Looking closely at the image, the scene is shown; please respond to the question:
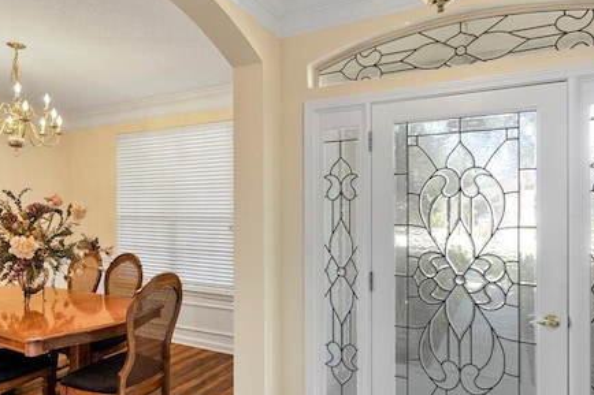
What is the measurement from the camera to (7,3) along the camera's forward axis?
2519 mm

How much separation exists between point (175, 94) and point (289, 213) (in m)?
2.63

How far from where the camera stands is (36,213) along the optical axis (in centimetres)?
277

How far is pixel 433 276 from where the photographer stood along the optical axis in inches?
88.4

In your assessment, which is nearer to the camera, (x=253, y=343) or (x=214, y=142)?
(x=253, y=343)

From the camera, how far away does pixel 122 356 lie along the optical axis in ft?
8.59

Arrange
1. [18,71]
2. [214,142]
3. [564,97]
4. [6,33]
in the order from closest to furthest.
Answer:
[564,97] < [6,33] < [18,71] < [214,142]

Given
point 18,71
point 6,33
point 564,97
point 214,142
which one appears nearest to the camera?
point 564,97

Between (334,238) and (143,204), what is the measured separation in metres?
3.12

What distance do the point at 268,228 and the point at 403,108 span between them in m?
1.05

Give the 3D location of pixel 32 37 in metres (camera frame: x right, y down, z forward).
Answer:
(-1.95, -1.17, 2.99)

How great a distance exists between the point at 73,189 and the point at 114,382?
12.1ft

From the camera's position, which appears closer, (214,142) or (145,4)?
(145,4)

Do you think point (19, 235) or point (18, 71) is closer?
point (19, 235)

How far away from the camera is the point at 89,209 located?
5.18m

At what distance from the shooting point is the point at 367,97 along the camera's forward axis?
2.42m

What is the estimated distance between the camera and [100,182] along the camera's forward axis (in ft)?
16.7

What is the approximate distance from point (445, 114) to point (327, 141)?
69cm

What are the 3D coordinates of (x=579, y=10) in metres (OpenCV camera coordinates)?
(1.39, -0.92, 2.10)

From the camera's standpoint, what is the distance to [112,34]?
118 inches

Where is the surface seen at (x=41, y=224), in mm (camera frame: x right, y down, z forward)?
(-1826, 200, 2835)

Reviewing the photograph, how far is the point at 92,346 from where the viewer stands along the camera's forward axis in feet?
10.1

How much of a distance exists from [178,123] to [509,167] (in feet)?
11.6
